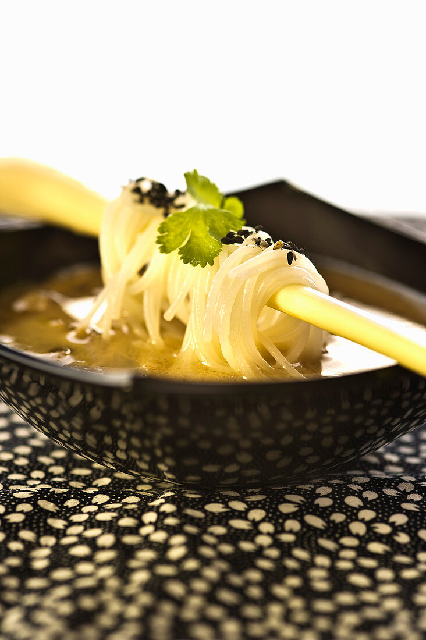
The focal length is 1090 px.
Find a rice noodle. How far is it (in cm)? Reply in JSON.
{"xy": [202, 294], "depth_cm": 37.9}
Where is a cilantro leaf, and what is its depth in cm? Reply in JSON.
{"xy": [201, 223], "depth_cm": 38.4}
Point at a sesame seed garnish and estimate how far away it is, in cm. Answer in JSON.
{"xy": [156, 194], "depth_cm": 43.0}
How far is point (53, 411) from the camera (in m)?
0.344
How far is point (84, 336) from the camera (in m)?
0.411
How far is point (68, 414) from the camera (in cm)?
34.0
